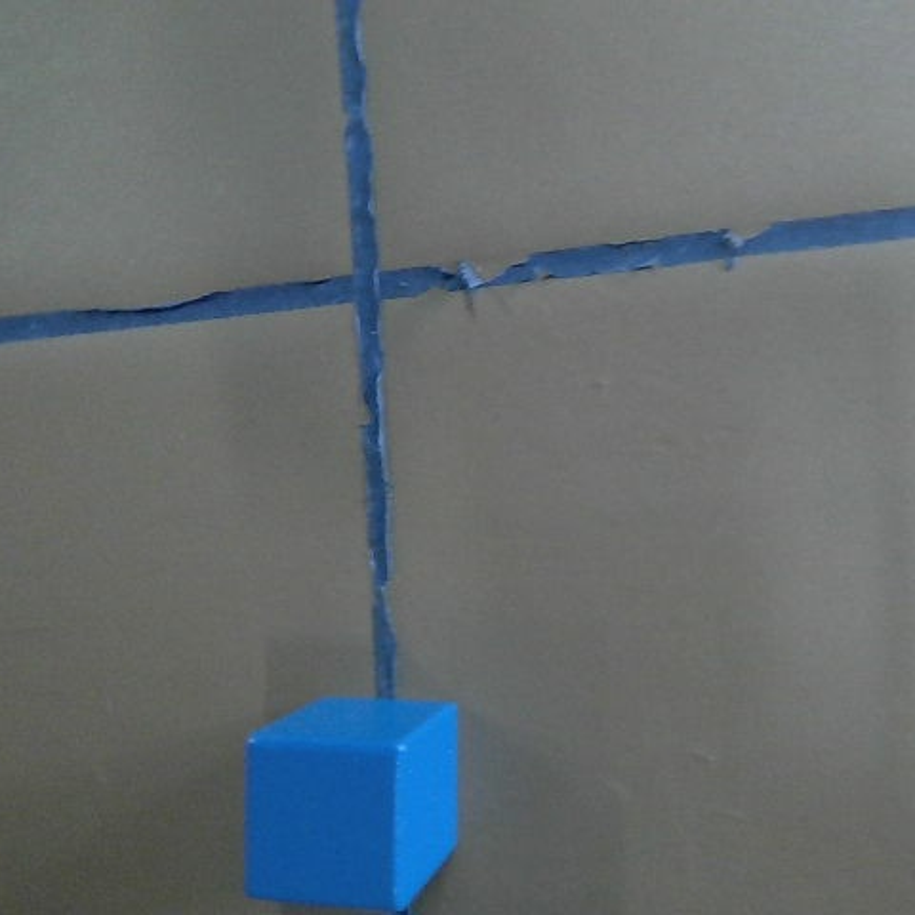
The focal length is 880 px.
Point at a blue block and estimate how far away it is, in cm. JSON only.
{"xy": [347, 776], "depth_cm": 25.4}
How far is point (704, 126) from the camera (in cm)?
29.0
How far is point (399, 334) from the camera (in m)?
0.307
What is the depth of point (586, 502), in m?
0.295
